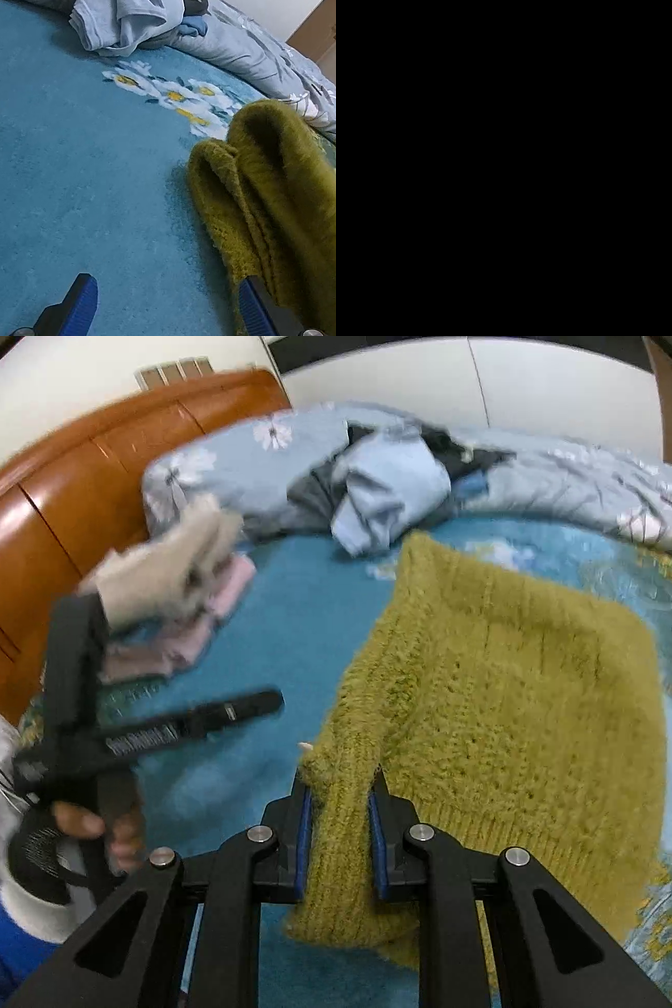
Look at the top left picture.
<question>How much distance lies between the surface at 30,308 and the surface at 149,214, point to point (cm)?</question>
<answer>I get 10.8 cm.</answer>
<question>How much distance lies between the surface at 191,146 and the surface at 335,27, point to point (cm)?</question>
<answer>I get 334.3 cm.</answer>
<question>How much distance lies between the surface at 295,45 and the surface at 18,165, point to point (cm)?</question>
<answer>I get 357.5 cm.</answer>
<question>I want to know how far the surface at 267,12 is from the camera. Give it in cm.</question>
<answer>It's roughly 164.5 cm from the lens.</answer>
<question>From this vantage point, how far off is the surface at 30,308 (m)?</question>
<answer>I'd estimate 0.119 m.</answer>
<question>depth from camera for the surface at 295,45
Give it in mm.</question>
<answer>I'd estimate 2992 mm.</answer>
